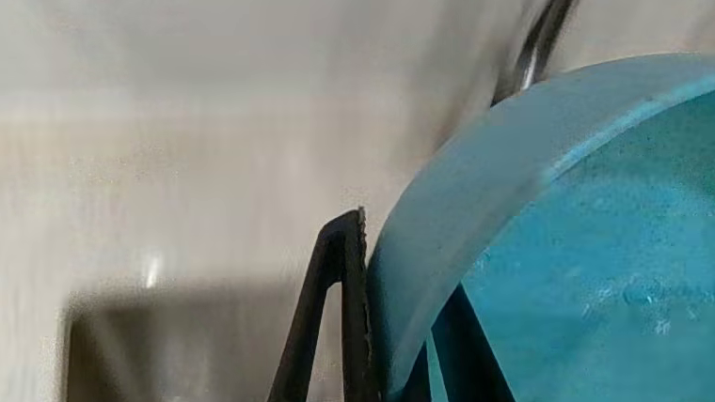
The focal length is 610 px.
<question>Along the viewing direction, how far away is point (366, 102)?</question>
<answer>47.1 centimetres.</answer>
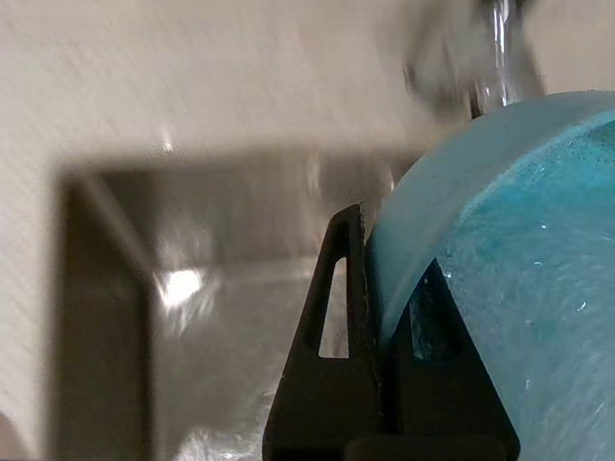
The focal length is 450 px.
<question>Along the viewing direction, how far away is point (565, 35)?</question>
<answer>40.2 centimetres.</answer>
